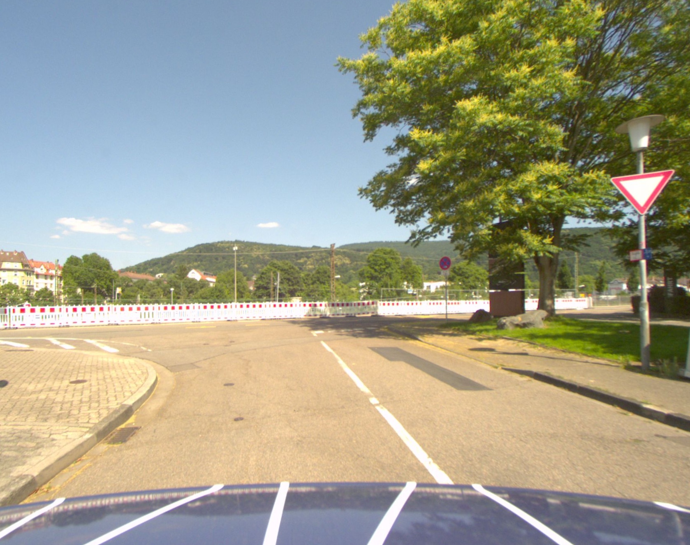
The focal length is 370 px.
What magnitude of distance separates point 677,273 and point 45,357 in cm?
2920

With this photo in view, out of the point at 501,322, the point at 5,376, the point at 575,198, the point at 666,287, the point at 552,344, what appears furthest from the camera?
the point at 666,287

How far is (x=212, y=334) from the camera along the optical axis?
1509cm

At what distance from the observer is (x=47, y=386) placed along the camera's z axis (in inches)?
228

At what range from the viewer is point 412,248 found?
13587 mm

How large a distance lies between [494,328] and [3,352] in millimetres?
16465

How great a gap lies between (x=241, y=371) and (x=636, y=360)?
8.23m

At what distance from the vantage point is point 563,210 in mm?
12489

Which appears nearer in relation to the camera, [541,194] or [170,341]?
[541,194]

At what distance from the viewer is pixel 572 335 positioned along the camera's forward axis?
486 inches

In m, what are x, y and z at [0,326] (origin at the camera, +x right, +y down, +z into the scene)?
(-15.85, 2.46, 14.71)

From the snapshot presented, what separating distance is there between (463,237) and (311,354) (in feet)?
18.8

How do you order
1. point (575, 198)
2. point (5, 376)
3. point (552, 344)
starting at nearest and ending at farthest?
1. point (5, 376)
2. point (552, 344)
3. point (575, 198)

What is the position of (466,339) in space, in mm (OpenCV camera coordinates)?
(3982, 2338, 13526)

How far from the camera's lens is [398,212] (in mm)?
18816

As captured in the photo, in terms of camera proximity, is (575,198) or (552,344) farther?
(575,198)

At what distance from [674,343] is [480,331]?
16.7 ft

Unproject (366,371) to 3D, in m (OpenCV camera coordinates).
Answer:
(0.39, 2.17, 8.24)

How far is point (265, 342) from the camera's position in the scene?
12.4 metres

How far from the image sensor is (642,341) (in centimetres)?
1076

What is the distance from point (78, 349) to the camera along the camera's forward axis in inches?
430

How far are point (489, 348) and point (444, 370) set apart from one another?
3.59m

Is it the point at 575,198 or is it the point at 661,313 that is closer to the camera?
the point at 575,198
